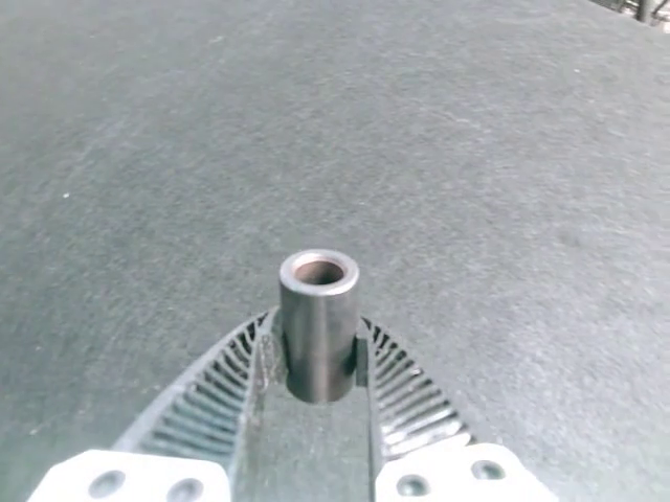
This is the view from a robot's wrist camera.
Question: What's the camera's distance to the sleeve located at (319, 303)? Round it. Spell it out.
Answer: eleven centimetres

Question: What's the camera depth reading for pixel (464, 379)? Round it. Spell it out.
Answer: nineteen centimetres

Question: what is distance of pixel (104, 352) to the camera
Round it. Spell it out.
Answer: eighteen centimetres

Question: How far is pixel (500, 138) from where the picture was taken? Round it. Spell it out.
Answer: twenty-six centimetres

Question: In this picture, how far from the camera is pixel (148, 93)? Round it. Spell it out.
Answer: twenty-six centimetres

